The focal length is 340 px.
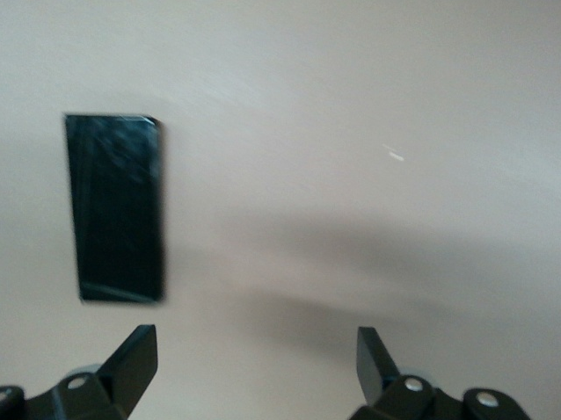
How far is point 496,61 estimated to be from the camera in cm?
25.1

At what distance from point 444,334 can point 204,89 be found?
0.282 metres

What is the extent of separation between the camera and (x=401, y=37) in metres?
0.253

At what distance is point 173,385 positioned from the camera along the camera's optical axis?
305 millimetres

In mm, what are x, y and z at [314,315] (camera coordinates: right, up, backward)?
(29, -90, -288)

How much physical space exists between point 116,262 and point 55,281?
0.226ft

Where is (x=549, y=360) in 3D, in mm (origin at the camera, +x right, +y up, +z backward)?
(224, -126, -279)

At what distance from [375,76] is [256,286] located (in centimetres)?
19.3

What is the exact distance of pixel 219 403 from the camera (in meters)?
0.305

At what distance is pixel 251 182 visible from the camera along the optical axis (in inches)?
10.87

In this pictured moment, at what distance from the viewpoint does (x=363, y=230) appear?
0.275 m

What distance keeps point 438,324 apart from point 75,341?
12.60 inches

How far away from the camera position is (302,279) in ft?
0.932

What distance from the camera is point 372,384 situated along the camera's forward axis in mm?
122

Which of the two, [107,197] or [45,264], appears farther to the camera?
[45,264]

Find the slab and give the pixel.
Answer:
(116,207)

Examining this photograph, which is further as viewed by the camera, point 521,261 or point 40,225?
point 40,225
